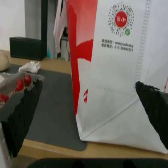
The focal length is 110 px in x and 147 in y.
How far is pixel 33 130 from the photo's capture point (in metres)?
0.277

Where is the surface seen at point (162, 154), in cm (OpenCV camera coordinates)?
(18.3, 12.3, 27.0)

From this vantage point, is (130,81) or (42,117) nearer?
(130,81)

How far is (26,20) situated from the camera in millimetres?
848

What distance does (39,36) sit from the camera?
105.5 centimetres

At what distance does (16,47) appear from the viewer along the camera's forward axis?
71.9 centimetres

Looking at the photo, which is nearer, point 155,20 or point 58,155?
point 155,20

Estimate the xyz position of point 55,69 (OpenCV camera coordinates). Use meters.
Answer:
(-0.169, -0.065, 0.662)

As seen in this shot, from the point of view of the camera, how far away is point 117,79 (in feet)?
0.743

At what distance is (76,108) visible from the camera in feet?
0.903

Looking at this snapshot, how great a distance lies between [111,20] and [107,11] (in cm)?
1.6

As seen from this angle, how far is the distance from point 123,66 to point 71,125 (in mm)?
181

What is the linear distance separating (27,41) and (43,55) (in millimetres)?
122

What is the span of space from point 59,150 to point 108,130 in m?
0.115

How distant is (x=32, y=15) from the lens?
909 millimetres

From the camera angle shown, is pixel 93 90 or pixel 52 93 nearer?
pixel 93 90

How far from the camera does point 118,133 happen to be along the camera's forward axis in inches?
10.23

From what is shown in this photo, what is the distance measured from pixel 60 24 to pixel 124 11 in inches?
6.32

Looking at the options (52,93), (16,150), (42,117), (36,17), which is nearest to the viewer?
(16,150)

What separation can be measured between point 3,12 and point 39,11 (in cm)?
27.7

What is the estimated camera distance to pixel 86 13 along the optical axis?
0.726 feet

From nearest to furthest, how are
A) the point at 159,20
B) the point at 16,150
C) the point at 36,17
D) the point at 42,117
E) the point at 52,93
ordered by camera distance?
the point at 16,150 < the point at 159,20 < the point at 42,117 < the point at 52,93 < the point at 36,17

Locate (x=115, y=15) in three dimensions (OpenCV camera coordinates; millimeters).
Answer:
(56, -93, 207)
